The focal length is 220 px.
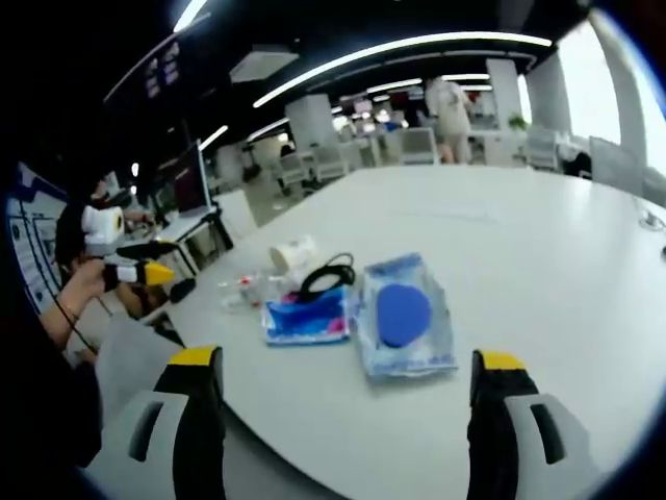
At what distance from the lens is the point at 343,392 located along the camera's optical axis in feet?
0.713

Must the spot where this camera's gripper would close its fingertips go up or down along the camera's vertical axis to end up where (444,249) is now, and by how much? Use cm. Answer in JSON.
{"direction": "up", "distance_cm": 6.4}

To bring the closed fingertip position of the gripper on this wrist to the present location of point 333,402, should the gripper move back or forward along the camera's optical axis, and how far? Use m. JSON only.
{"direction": "forward", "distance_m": 0.080}

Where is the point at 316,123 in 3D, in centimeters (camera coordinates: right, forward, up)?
(-68.6, 493.0, 334.5)

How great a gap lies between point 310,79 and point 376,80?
5.405 feet

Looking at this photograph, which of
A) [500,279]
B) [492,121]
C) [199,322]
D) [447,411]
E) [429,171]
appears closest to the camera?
[447,411]

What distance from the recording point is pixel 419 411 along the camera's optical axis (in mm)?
174

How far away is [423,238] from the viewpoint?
0.450 metres

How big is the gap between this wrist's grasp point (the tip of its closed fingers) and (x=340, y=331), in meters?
0.170

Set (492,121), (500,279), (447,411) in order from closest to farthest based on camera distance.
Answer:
(447,411)
(500,279)
(492,121)

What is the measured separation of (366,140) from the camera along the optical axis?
11.288 ft

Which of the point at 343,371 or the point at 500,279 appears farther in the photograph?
the point at 500,279

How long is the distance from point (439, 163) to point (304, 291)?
236.1 centimetres

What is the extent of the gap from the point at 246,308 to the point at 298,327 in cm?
14.4

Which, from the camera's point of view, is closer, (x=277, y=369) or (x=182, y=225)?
(x=277, y=369)

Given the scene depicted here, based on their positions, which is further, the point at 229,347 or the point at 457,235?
the point at 457,235

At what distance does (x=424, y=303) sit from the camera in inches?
11.19

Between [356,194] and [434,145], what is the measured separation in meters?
1.754

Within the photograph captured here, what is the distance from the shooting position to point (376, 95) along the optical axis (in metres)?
4.530

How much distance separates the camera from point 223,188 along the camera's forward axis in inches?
179.24

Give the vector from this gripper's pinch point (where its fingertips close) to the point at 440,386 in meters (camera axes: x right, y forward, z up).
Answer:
(0.094, 0.063, -0.088)

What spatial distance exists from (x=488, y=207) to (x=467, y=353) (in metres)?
0.445

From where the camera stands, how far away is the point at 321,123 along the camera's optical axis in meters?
4.967

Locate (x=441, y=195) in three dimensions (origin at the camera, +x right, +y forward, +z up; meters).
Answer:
(0.307, 0.629, 0.184)

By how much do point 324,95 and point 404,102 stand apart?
10.336ft

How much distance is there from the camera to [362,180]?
987 millimetres

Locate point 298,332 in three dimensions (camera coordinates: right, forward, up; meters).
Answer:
(-0.066, 0.304, -0.115)
